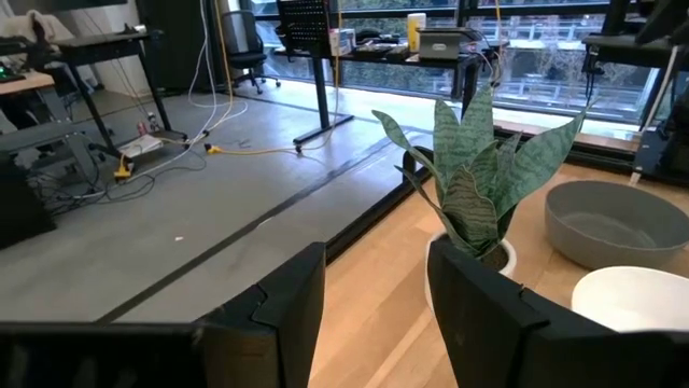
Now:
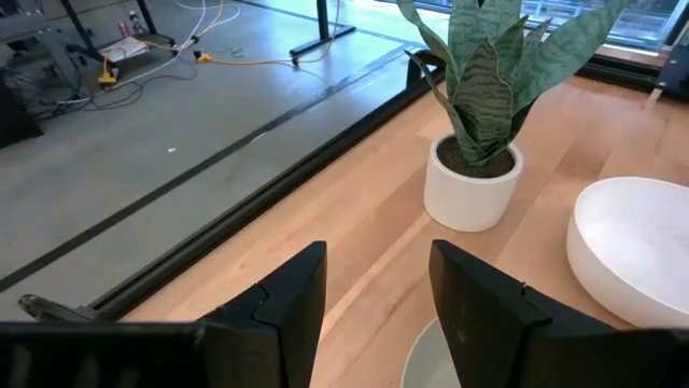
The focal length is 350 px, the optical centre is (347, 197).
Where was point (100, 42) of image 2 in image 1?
[119, 140]
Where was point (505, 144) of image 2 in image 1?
[496, 242]
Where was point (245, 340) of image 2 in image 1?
on the gripper
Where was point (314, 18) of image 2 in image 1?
[316, 110]
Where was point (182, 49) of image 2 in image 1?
[194, 142]
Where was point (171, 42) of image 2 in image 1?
[184, 137]
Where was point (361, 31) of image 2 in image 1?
[359, 119]
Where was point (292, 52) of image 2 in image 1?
[295, 140]
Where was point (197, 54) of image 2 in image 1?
[207, 146]
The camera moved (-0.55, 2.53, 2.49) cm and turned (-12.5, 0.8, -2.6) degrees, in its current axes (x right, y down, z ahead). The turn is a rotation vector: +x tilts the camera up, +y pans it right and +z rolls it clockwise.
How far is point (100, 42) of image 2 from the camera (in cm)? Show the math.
In image 1: (119, 140)
Lens distortion: small
Corrected for the turn = (119, 140) rotated by (12.5, -0.8, 2.6) degrees = (101, 45)
Parallax in y = 45 - 42 = 3 px, too small to triangulate
Estimated depth ~ 300.7 cm
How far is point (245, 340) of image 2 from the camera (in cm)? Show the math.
In image 1: it moves with the camera, so can't triangulate
Estimated depth ~ 4.6 cm
